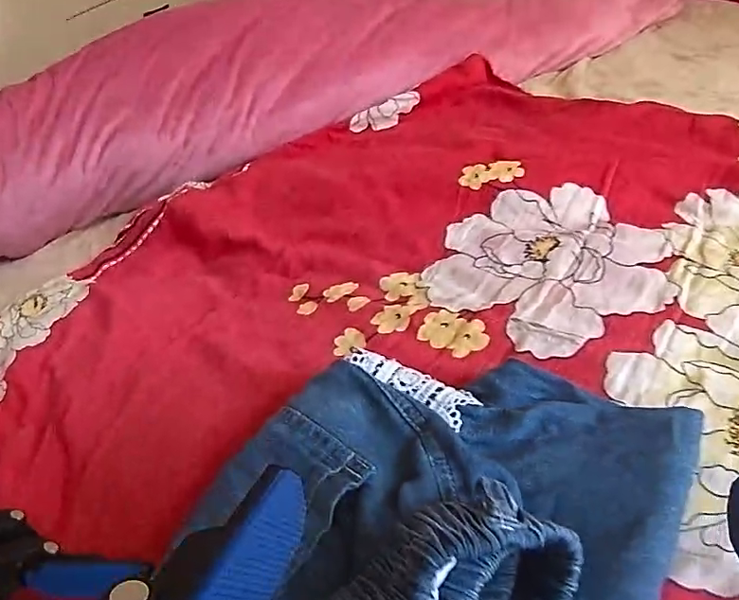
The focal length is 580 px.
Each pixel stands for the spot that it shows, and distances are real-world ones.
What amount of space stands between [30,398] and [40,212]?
0.279 metres

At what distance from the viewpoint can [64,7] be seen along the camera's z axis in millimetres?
1796

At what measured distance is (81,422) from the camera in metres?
0.348

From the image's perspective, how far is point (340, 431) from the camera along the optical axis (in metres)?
0.242

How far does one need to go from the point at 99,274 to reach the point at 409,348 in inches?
13.84

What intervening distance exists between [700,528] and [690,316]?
13.7 centimetres

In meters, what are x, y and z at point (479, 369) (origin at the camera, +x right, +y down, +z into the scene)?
(0.058, 0.037, 0.304)

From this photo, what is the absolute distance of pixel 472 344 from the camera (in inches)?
12.58

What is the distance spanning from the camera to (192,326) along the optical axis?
1.331 ft

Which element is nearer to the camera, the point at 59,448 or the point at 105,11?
the point at 59,448

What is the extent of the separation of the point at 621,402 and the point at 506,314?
0.090 m

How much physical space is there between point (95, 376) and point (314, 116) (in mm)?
387

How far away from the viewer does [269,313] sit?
39.8 centimetres

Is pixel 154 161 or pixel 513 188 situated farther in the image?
pixel 154 161

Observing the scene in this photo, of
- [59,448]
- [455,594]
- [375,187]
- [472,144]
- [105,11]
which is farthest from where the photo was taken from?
[105,11]

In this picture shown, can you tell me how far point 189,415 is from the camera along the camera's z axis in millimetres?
331

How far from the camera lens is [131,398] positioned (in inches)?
13.92

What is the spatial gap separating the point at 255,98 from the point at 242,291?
0.279 metres

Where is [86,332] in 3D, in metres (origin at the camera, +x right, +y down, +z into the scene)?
(-0.226, 0.023, 0.422)

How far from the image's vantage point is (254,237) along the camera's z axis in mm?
469

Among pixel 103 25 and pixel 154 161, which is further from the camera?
pixel 103 25

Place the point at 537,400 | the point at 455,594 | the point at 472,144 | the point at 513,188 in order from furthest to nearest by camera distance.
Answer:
the point at 472,144, the point at 513,188, the point at 537,400, the point at 455,594

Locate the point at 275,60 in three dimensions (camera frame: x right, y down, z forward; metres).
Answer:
(-0.117, -0.266, 0.615)
